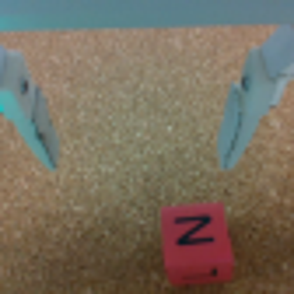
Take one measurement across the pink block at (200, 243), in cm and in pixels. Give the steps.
Physical size ≈ 3.3 cm
Opposite edges: (166, 243), (229, 243)
Apparent size = 229 - 166 = 63 px
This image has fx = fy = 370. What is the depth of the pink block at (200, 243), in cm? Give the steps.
Depth = focal length · physical size / apparent size = 370 · 3.3 / 63 = 19.4 cm
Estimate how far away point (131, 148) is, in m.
0.281
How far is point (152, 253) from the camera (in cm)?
22.9
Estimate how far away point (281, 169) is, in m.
0.254
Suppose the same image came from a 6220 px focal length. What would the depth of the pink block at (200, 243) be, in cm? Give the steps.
Depth = focal length · physical size / apparent size = 6220 · 3.3 / 63 = 325.8 cm
